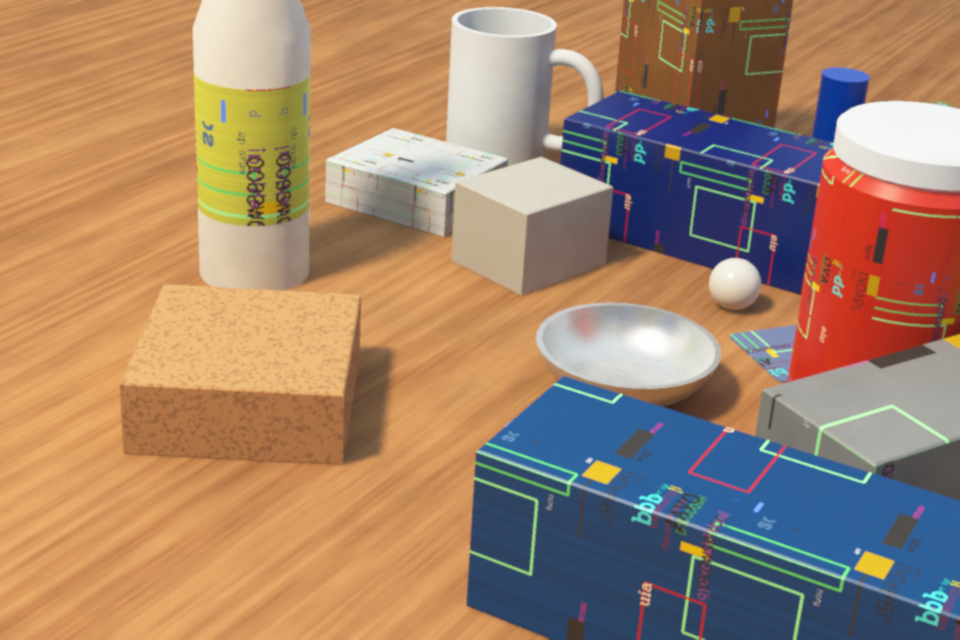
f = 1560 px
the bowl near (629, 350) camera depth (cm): 79
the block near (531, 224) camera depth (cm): 84
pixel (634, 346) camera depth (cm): 79
